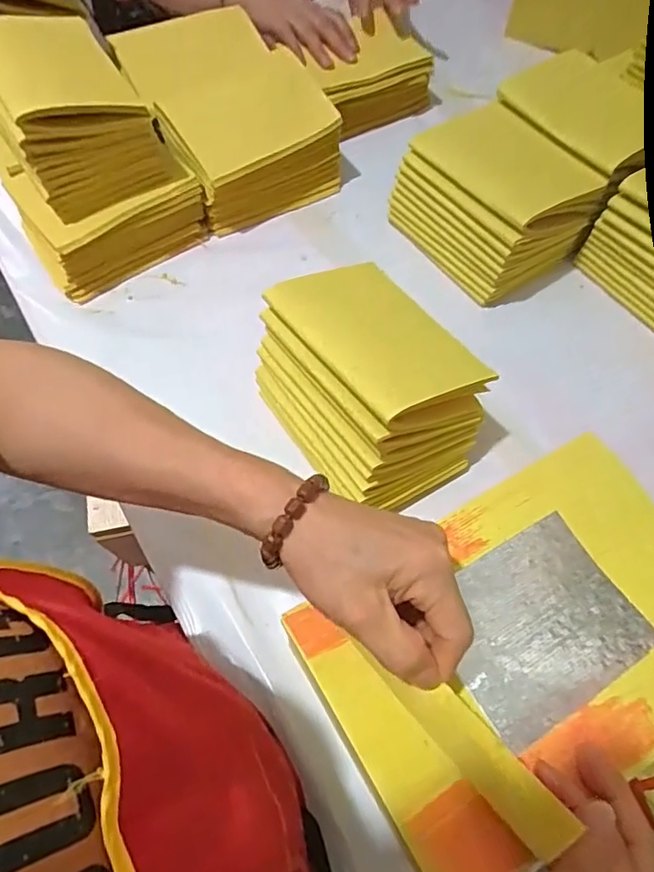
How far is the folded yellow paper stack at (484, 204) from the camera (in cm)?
59.2
